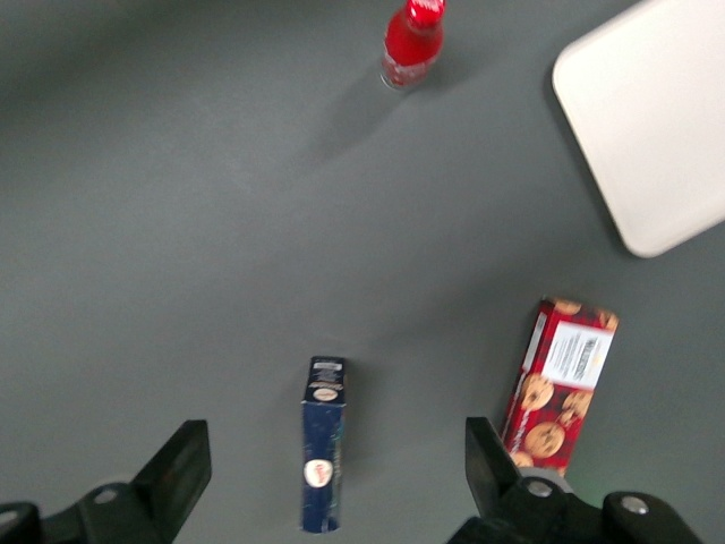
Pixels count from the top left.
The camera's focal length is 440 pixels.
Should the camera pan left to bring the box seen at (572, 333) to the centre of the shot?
no
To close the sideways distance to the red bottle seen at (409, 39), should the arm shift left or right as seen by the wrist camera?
right
